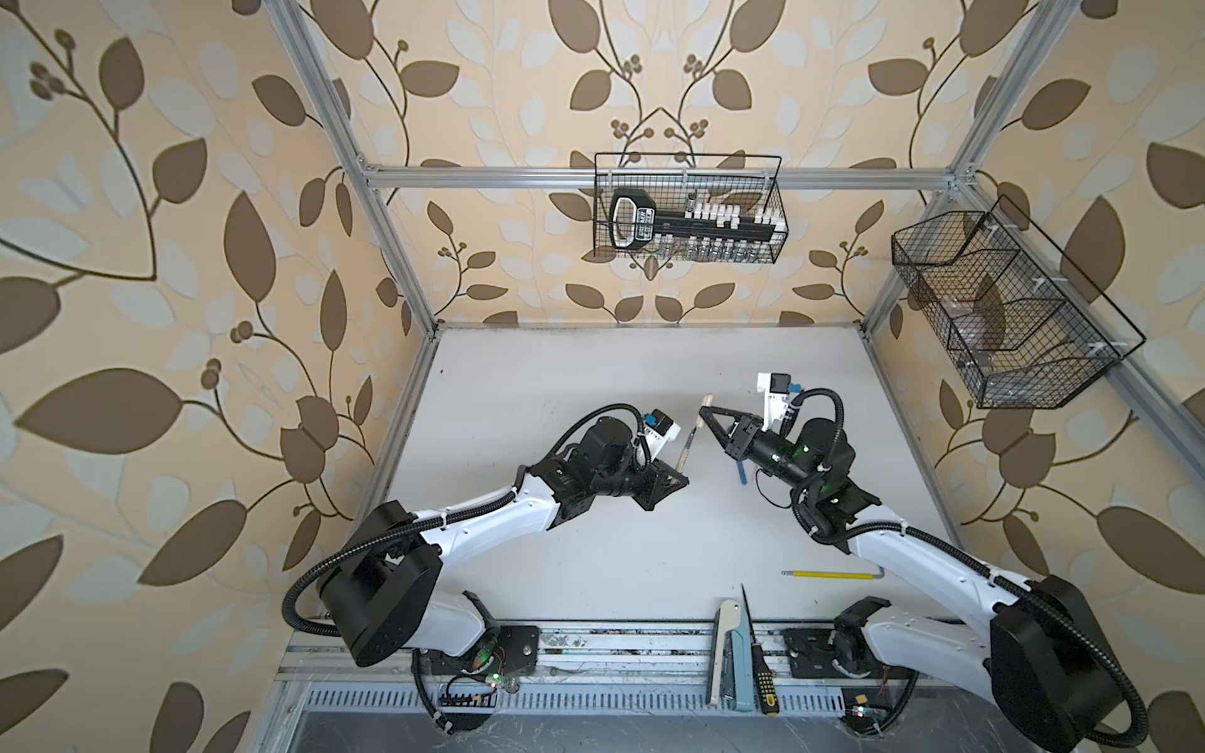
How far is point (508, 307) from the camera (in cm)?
121.0
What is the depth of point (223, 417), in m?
0.64
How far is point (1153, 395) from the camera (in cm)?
57.2
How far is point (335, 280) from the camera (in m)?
0.88
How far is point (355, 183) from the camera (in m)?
0.93
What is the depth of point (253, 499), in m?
0.69
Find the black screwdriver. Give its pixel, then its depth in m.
(767, 694), 0.690 m
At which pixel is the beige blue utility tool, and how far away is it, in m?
(728, 628), 0.751 m
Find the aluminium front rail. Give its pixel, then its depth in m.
(467, 672), 0.669 m
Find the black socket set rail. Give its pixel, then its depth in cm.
(707, 230), 83.5 cm
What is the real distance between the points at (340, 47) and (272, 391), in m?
0.59
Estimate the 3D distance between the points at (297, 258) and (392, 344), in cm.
31.3
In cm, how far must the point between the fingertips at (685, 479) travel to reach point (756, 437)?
15.7
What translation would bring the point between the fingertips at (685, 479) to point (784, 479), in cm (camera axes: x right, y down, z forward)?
12.9, -2.7, -11.7
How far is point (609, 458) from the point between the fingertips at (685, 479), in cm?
19.6
